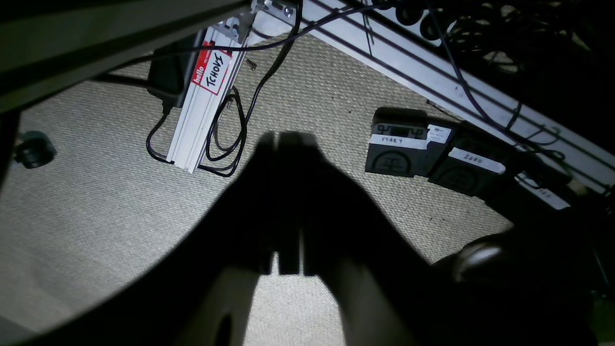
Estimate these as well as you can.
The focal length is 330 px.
The nearer to the camera, of pixel x=84, y=254 and pixel x=117, y=105, is pixel x=117, y=105.
The camera sees pixel x=498, y=62 at a depth of 471 mm.
Measured from the camera, pixel x=396, y=179 is 687 mm away.
Pixel x=91, y=272 appears at a camera distance of 995 mm.
The distance between the camera and pixel x=147, y=117 comes out to 689 mm.
From the lens, pixel x=461, y=75 is about 475 mm away.
A straight line from pixel x=461, y=75 to pixel x=396, y=179 would be 263 mm long.
